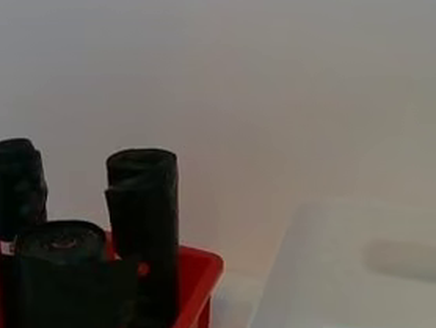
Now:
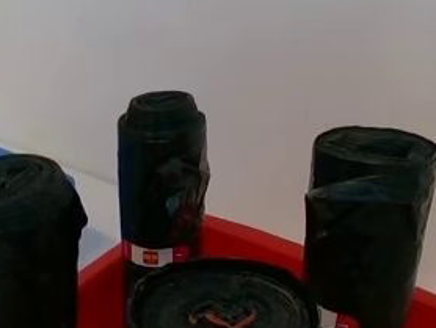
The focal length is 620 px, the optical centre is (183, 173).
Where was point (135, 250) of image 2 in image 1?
[3, 245]
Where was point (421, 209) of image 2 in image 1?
[170, 191]
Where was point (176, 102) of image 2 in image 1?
[20, 145]
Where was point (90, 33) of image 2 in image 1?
out of view
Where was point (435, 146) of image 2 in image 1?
[175, 156]
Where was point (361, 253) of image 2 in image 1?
[141, 222]
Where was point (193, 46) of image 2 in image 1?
[28, 102]
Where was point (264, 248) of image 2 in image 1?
hidden
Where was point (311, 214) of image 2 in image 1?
[109, 203]
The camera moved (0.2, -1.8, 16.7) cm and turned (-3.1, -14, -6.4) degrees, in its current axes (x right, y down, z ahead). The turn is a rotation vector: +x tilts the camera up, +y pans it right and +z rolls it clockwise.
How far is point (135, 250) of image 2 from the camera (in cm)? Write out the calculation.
Same point in image 1: (3, 245)
Lens distortion: small
Corrected for the turn = (3, 245) rotated by (3.1, 14, 6.4) degrees = (155, 198)
Disparity in y = 198 - 250 = -52 px
Pixels from centre = 198 - 173 = 25 px
Depth = (focal length * move down - pixels from centre * move ahead) / disparity = (620 * (-1.8) - 25 * 16.7) / (-52) = (-1116 - 417.5) / (-52) = -1533.5 / (-52) = 29.5 cm
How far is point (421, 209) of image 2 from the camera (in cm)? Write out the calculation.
Same point in image 1: (170, 191)
Lens distortion: small
Corrected for the turn = (170, 191) rotated by (3.1, 14, 6.4) degrees = (323, 164)
Disparity in x = 323 - 421 = -98 px
Pixels from centre = 323 - 183 = 140 px
Depth = (focal length * move right - pixels from centre * move ahead) / disparity = (620 * 0.2 - 140 * 16.7) / (-98) = (124 - 2338) / (-98) = -2214 / (-98) = 22.6 cm
